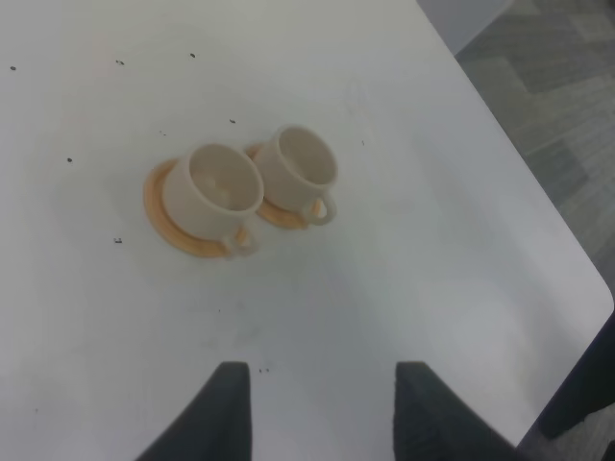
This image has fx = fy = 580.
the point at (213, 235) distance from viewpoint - 34.9 cm.
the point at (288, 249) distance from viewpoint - 38.1 cm.
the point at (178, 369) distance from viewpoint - 31.2 cm.
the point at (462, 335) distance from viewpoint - 43.3 cm.
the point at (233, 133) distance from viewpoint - 40.4 cm.
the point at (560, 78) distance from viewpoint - 250.1 cm.
